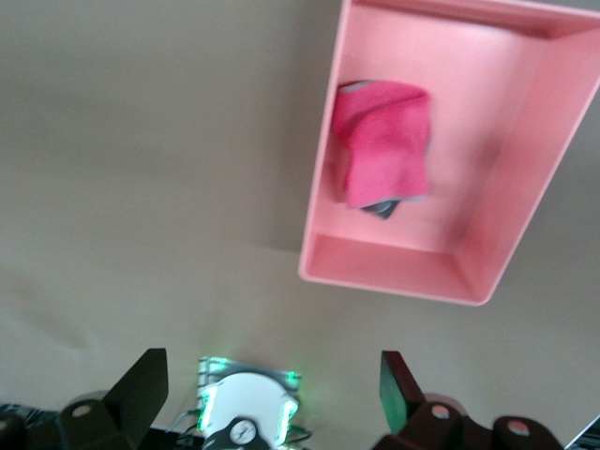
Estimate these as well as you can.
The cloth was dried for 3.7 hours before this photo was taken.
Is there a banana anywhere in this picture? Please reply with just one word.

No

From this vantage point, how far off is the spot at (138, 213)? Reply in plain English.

That's 54.0 centimeters.

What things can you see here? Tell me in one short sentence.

I can see a pink bin, a bright pink cloth with some grey on it, a pale surface, and parts of a robot gripper with green lights.

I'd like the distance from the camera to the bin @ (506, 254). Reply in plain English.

Roughly 42.7 centimeters.

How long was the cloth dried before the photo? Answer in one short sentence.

The cloth was dried for 3.7 hours.

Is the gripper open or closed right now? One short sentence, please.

The gripper is open, with its two dark fingers spread well apart.

